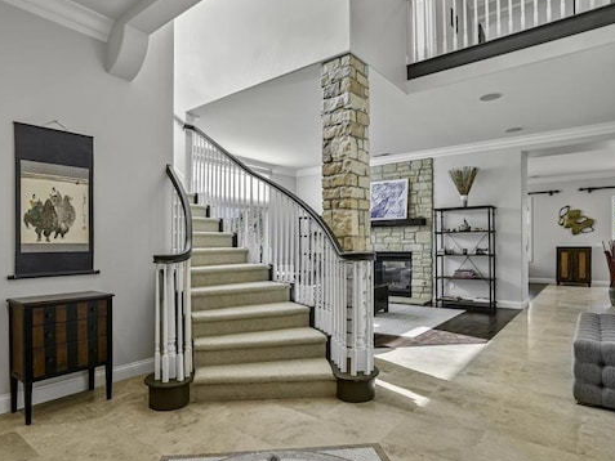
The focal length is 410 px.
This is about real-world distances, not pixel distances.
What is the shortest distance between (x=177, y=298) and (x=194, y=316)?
52 cm

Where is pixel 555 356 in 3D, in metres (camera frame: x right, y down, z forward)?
(2.50, 1.28, 4.27)

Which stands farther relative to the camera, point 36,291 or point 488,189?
point 488,189

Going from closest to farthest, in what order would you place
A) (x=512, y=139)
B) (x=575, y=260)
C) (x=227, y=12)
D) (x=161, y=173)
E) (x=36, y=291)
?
1. (x=36, y=291)
2. (x=161, y=173)
3. (x=227, y=12)
4. (x=512, y=139)
5. (x=575, y=260)

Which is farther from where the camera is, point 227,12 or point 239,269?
point 227,12

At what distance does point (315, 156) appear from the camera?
854cm

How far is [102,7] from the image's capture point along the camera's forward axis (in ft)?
10.3

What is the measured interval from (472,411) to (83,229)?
3.20 m

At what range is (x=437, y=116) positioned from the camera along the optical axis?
5.90 meters

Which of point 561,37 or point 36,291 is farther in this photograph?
point 561,37

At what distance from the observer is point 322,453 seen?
7.31ft

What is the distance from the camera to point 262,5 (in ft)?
15.3

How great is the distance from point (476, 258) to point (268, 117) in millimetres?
4556

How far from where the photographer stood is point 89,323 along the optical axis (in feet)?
9.19

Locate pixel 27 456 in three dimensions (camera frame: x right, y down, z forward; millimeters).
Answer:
(-1557, 1259, 2129)

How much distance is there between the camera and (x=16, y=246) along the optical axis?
276 centimetres

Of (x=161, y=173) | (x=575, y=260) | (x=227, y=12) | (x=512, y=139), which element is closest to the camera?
(x=161, y=173)

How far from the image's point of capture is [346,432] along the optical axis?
2516 millimetres

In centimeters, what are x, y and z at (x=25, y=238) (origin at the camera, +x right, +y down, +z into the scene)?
(-203, 6, 281)

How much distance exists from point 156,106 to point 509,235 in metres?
6.16

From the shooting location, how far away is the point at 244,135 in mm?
6827

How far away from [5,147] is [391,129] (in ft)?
16.9

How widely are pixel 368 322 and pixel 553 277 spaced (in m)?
10.4
